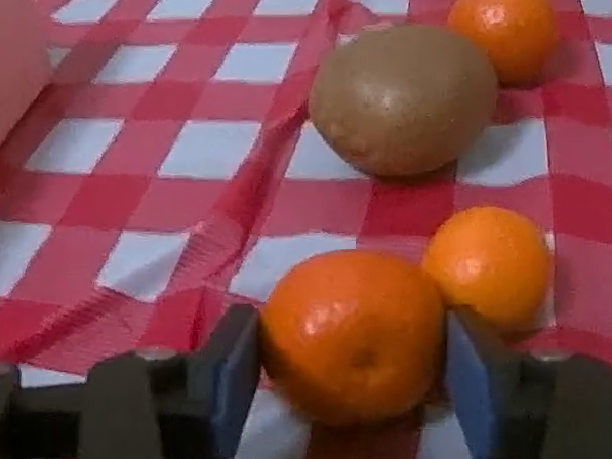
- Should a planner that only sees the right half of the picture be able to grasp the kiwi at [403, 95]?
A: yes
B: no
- A: yes
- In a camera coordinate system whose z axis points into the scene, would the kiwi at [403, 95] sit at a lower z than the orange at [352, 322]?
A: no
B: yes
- A: no
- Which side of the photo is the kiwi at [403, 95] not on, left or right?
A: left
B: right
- A: left
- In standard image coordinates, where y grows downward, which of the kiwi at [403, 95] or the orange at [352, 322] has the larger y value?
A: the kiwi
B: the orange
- B: the orange
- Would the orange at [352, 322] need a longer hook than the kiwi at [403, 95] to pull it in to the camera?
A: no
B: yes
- A: no
